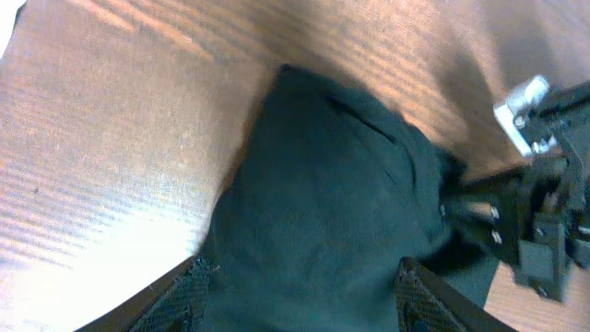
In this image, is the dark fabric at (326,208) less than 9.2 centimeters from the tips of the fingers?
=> no
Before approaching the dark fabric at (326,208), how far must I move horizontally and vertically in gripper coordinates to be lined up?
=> right by 2.4 centimeters, down by 6.9 centimeters
